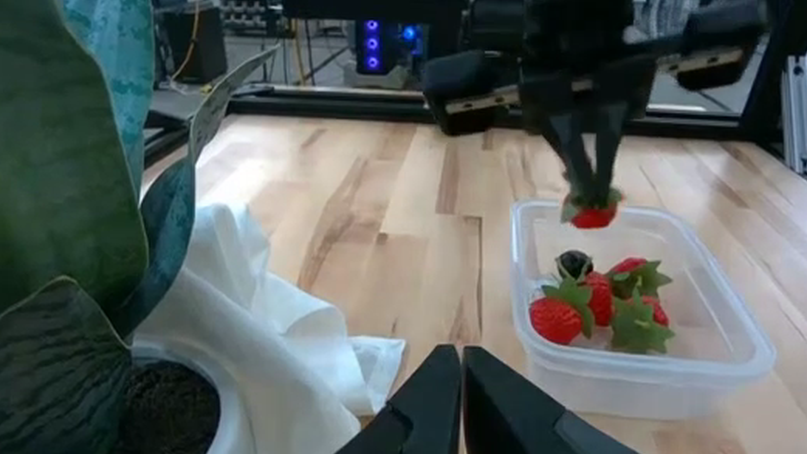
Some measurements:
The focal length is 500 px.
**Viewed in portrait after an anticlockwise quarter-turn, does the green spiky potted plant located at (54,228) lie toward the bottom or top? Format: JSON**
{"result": "bottom"}

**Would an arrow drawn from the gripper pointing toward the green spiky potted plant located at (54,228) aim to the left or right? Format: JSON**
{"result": "left"}

